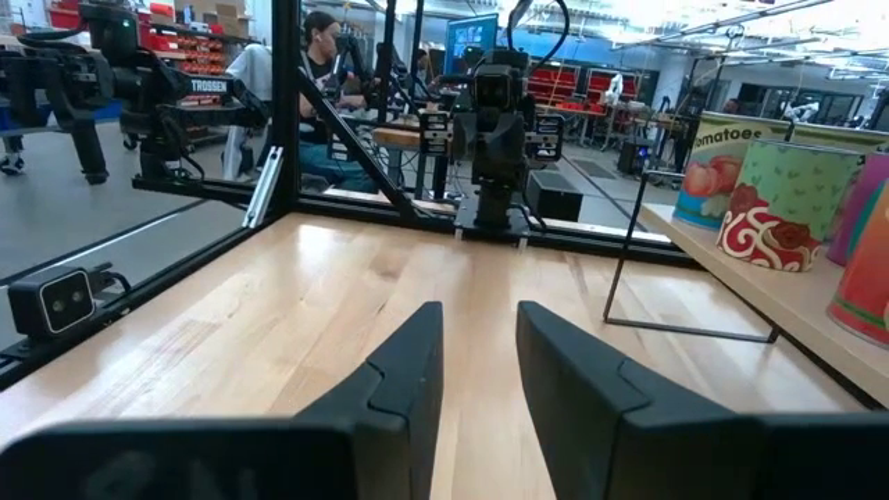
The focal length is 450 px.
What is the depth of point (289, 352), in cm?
40.3
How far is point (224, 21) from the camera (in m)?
4.70
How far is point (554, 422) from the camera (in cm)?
8.1
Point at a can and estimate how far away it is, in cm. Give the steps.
Position in the image: (795, 178)
Opposite edges: (765, 265), (808, 146)
Size in pixels = √((808 − 765)² + (265 − 146)²) = 127 px
Actual size ≈ 8.3 cm
Distance from the camera = focal length × actual size / size in pixels = 450 × 8.3 / 127 = 29.4 cm
